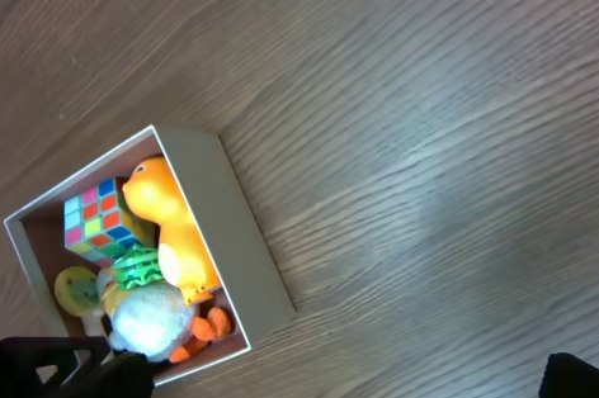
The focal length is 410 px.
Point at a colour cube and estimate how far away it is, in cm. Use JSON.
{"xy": [105, 230], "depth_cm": 36.3}
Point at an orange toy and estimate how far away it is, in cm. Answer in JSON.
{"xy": [156, 202], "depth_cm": 36.0}
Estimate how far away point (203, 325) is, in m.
0.394
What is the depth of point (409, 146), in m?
0.355
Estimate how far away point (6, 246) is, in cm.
50.6
